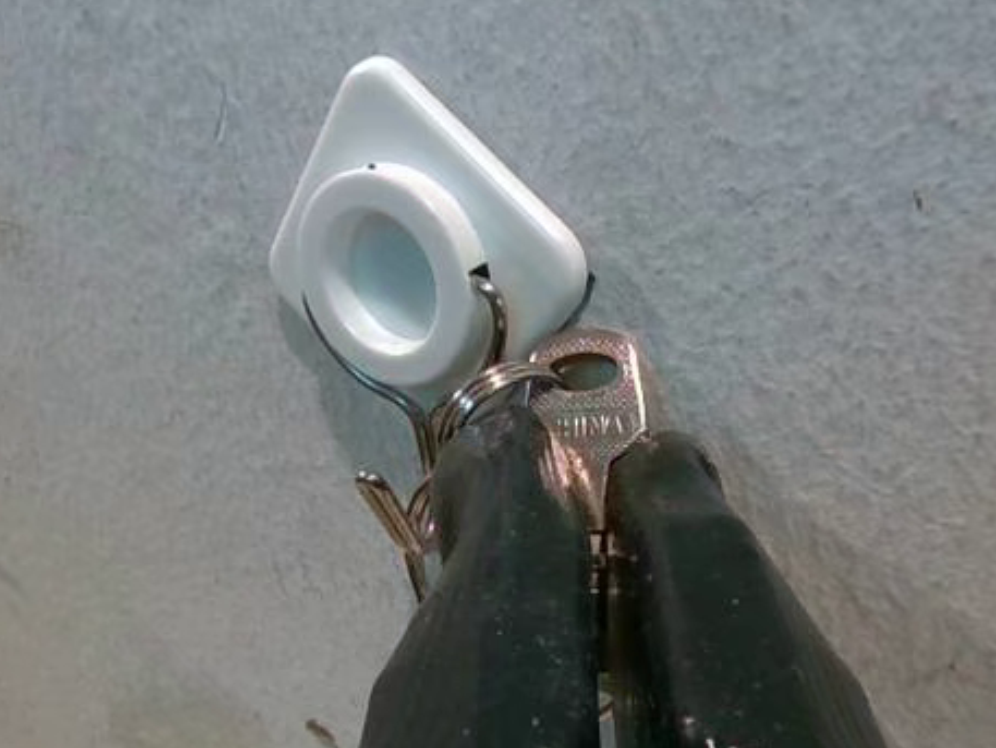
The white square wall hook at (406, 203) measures 0.04 m across.
